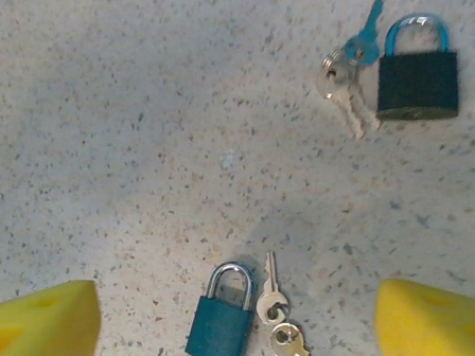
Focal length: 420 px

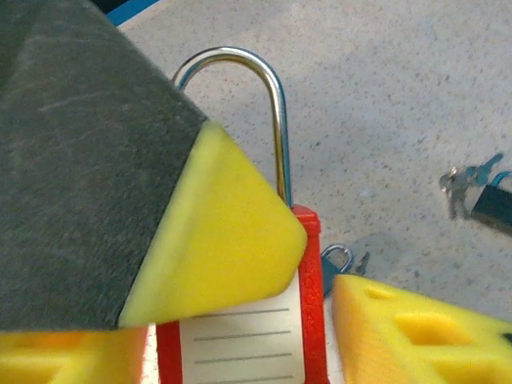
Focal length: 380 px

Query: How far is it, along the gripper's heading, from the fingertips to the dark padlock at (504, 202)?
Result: 15.3 centimetres.
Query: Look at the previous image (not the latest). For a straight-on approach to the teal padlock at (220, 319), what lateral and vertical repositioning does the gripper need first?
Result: Left: 0.6 centimetres and down: 6.8 centimetres.
